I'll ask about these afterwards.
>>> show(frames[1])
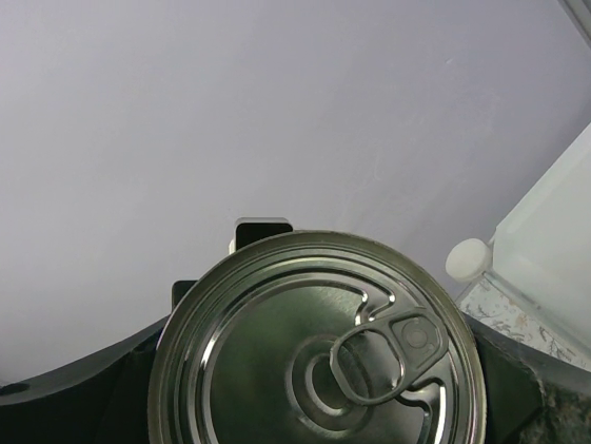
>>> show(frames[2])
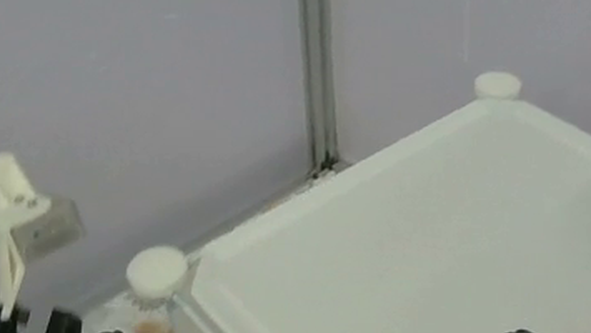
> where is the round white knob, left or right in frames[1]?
Right
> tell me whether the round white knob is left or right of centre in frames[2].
Left
